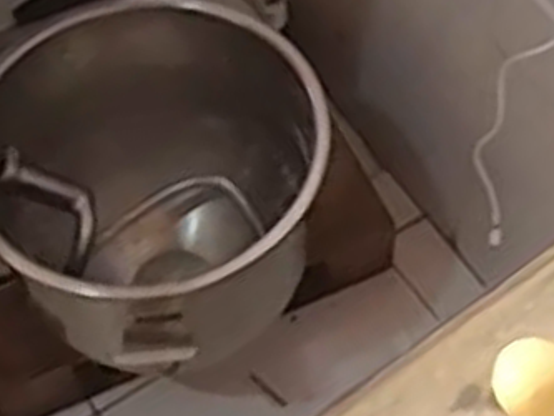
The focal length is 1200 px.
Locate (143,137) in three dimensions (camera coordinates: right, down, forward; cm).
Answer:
(-14.5, -7.7, 131.4)

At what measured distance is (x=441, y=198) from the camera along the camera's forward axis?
142.1cm

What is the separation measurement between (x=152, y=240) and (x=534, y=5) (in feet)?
2.124

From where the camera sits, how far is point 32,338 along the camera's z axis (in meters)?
1.352

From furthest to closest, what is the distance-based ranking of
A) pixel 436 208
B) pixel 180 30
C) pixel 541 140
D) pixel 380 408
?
1. pixel 436 208
2. pixel 180 30
3. pixel 541 140
4. pixel 380 408

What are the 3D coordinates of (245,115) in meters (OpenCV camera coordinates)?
(-0.035, -0.102, 1.325)

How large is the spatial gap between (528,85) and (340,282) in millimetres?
424

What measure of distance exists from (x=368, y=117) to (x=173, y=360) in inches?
21.16

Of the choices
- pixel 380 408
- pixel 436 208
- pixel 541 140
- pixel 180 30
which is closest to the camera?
pixel 380 408

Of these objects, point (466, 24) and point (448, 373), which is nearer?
point (448, 373)

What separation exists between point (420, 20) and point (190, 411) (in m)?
0.523

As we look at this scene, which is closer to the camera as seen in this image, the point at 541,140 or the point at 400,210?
the point at 541,140

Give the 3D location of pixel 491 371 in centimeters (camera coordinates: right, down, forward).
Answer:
(11.2, 8.5, 62.2)

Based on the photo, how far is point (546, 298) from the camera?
2.147ft

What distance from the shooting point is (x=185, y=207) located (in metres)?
1.373

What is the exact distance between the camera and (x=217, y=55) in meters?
1.281

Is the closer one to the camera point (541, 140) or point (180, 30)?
point (541, 140)

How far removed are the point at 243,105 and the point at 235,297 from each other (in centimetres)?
22.5

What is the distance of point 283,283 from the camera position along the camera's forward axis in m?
1.235

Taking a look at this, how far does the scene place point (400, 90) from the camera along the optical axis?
142.5 cm

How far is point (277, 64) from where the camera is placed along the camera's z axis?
1301mm

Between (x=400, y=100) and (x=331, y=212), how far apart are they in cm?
15.7

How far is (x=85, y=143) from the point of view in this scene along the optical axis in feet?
4.270
